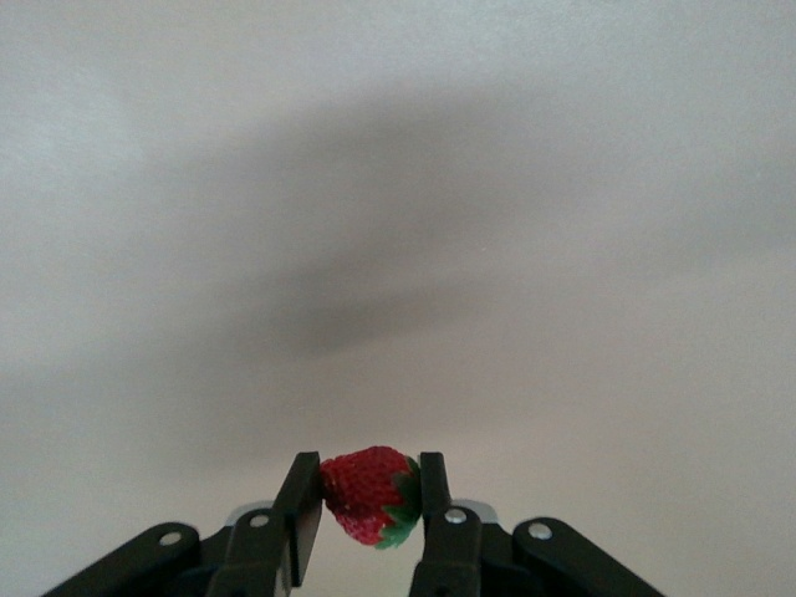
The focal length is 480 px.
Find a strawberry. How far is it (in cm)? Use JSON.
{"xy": [371, 485], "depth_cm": 15.1}
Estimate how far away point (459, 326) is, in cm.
33.8
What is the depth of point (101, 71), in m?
0.280
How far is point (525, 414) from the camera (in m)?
0.369
